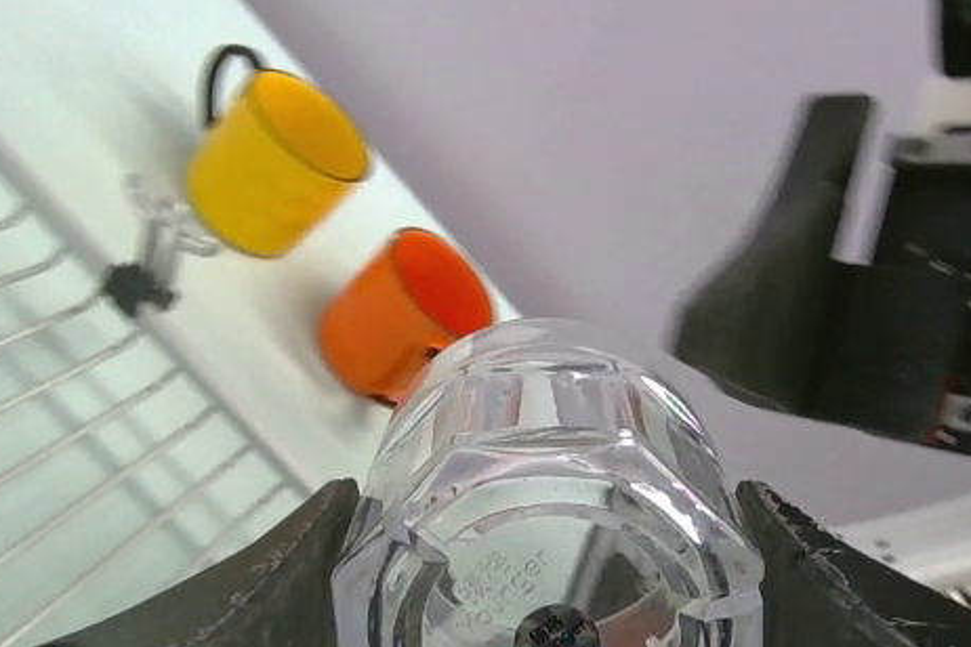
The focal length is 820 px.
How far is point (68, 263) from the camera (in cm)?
42.2
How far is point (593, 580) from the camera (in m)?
0.119
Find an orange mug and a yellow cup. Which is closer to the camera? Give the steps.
Orange mug: at (419, 297), depth ≈ 53.6 cm
Yellow cup: at (284, 156), depth ≈ 47.5 cm
Comparison: 47.5 < 53.6
Answer: yellow cup
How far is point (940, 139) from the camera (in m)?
0.242
